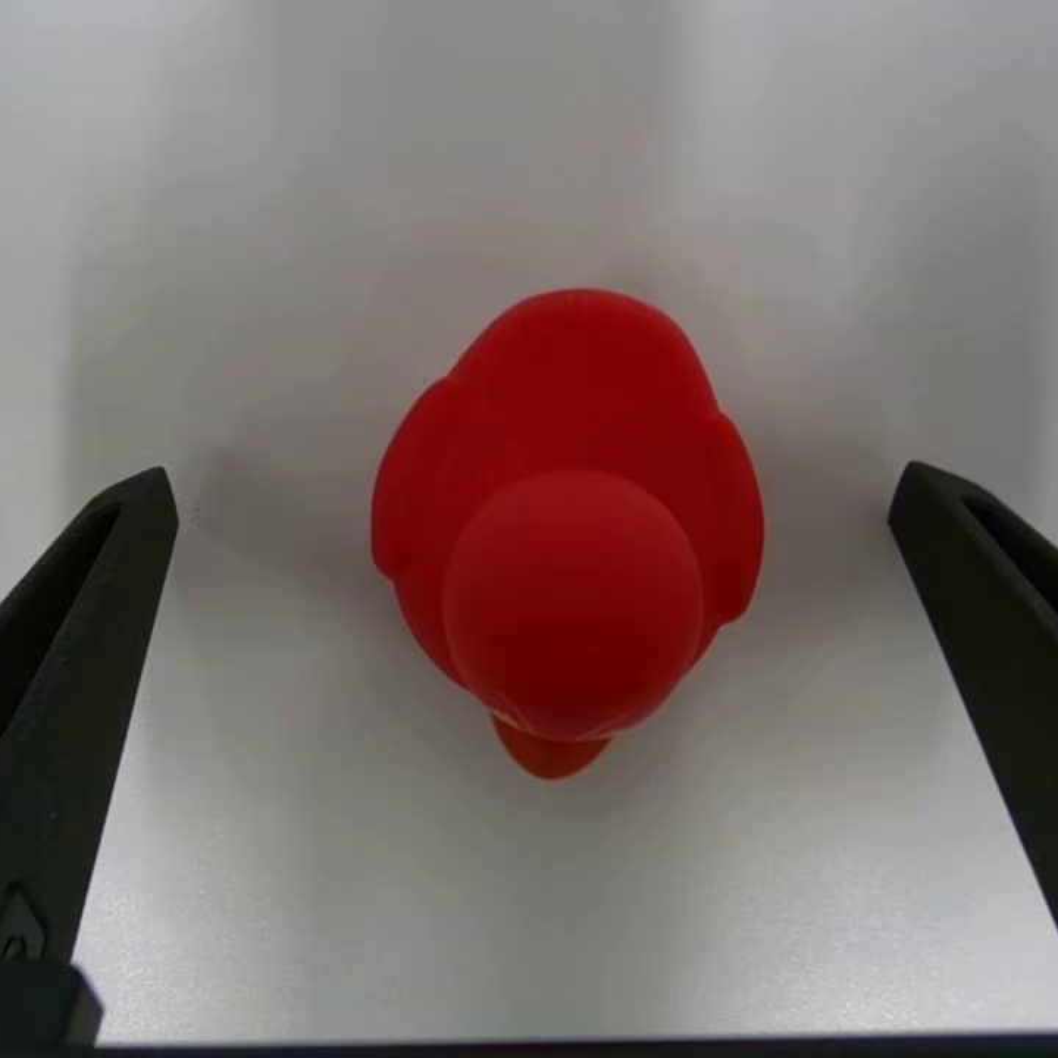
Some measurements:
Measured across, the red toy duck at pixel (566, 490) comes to 45 mm.
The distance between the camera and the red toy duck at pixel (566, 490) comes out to 98 mm.
